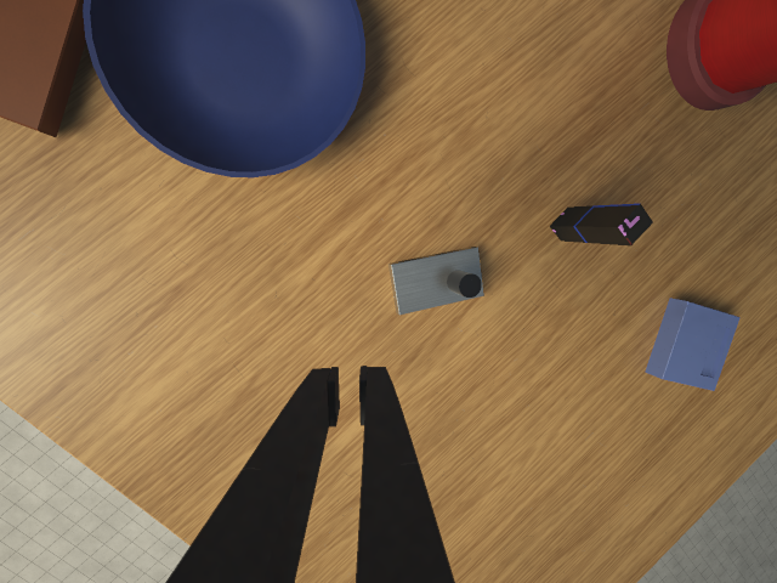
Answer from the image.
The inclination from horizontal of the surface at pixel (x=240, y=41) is 0°.
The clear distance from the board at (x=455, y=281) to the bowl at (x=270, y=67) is 8 cm.
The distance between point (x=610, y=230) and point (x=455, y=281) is 10 cm.
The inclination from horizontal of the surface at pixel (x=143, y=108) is 50°.
